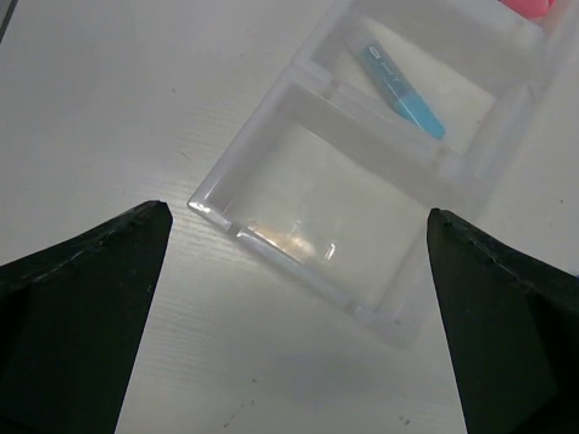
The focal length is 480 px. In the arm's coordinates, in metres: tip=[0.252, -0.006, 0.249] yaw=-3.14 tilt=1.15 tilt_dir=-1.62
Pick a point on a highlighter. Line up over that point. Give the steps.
Highlighter: pixel (383, 72)
Going straight down, the gripper lands at: (277, 255)
Gap right in the picture ≈ 0.085 m
Gap up in the picture ≈ 0.156 m
Picture right, in the arm's axes = (cos(yaw), sin(yaw)) = (cos(-3.14), sin(-3.14)) = (-1.000, -0.002)
Picture up, in the arm's axes = (-sin(yaw), cos(yaw)) = (0.002, -1.000)
Move = gap right × picture right + gap up × picture up = 0.085 × (-1.000, -0.002) + 0.156 × (0.002, -1.000) = (-0.085, -0.156) m
New position = tip + move = (0.252, -0.006) + (-0.085, -0.156) = (0.167, -0.162) m
Distance to move = √((-0.085)² + (-0.156)²) = 0.178 m
Lined up before moving (within 0.02 m)? 0.178 ≥ 0.02, so no
